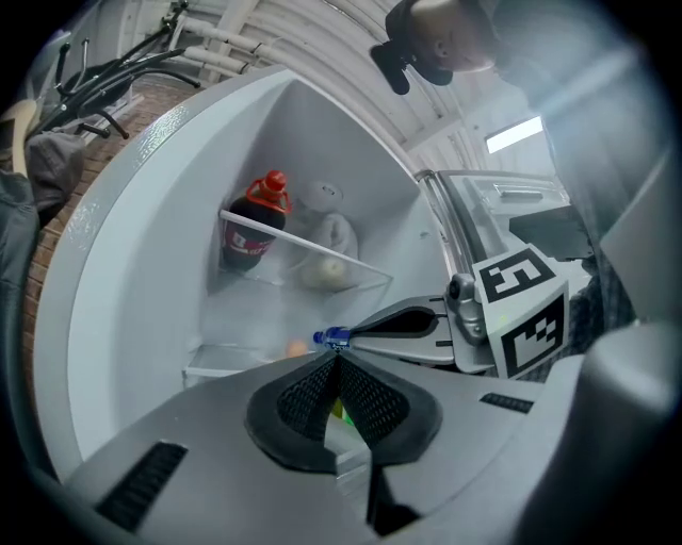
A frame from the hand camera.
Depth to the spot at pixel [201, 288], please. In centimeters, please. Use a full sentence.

Measured from the camera, the spot at pixel [201, 288] is 21.6 centimeters away.

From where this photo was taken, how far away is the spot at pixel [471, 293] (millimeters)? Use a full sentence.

The distance from the camera to the spot at pixel [471, 293] is 116 millimeters.

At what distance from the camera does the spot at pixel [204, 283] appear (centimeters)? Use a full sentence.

In camera coordinates, the spot at pixel [204, 283] has a depth of 22.7 centimeters.

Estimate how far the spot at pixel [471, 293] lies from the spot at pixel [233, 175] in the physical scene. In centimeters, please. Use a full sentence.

A string stretched from the spot at pixel [233, 175] to the spot at pixel [471, 293] would measure 32.0 centimeters.

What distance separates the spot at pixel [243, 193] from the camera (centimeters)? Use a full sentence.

The spot at pixel [243, 193] sits 22.1 centimeters from the camera.

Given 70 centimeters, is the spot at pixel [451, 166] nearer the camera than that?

no

